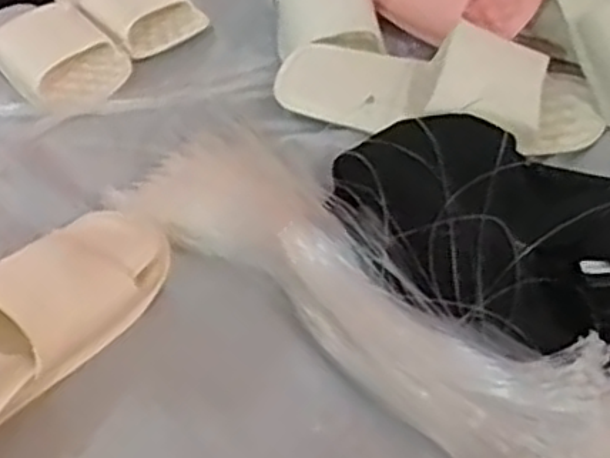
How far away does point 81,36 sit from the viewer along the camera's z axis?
2.790 ft

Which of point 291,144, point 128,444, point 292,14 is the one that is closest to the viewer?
point 128,444

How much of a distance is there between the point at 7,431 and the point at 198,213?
0.204 m

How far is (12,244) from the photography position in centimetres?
68.2

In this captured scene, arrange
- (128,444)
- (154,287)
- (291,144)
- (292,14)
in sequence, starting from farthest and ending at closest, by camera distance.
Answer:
(292,14) → (291,144) → (154,287) → (128,444)

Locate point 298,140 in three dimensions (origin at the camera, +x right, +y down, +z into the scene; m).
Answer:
(-0.006, -0.076, 0.754)

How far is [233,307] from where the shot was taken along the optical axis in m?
0.613

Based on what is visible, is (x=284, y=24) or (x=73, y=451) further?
(x=284, y=24)

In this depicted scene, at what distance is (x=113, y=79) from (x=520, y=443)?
50.3 cm

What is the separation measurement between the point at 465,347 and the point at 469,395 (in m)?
0.029

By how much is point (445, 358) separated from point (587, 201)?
0.175 meters

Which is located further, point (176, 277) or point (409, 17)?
point (409, 17)

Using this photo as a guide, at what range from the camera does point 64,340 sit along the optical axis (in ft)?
1.855

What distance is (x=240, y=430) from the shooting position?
0.552 meters

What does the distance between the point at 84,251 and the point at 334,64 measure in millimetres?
268

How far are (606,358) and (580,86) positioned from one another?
0.305 metres

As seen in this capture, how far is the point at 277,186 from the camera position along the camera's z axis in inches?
27.17

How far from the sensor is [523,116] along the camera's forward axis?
70.4cm

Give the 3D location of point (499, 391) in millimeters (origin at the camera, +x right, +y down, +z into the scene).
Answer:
(114, 95, 522)

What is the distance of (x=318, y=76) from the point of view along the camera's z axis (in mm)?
745

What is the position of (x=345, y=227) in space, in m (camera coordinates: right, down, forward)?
(0.029, -0.001, 0.636)

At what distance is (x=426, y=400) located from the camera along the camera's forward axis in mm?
527
